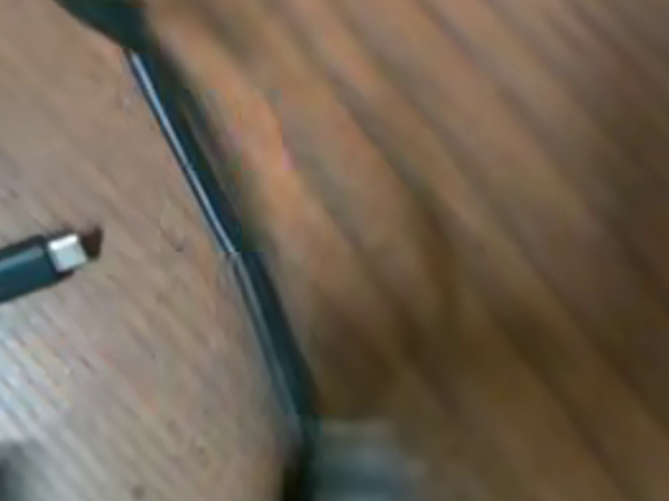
The distance from the camera to the spot at 146,133 is 179mm.
From where the picture was taken, the spot at 619,253 is about 196mm away.
The camera's distance to the spot at 189,413 comes out to 176mm.
In terms of distance to the camera, between the spot at 627,39 and the spot at 72,494 the larger belongs to the spot at 627,39.
